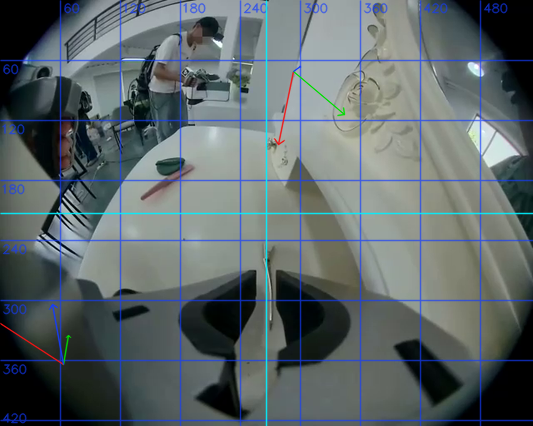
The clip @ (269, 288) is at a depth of 4.3 inches.
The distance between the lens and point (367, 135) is 5.8 inches.
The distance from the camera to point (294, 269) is 5.0 inches.
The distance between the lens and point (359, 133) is 6.3 inches.
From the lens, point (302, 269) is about 5.0 inches away.
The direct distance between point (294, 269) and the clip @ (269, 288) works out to 1.3 inches.
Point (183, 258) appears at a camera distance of 4.4 inches.
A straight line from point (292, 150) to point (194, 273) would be 7.9 inches long.
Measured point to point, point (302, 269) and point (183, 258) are 5.0 inches apart.
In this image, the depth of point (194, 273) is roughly 4.2 inches.
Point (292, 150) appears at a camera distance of 6.9 inches.
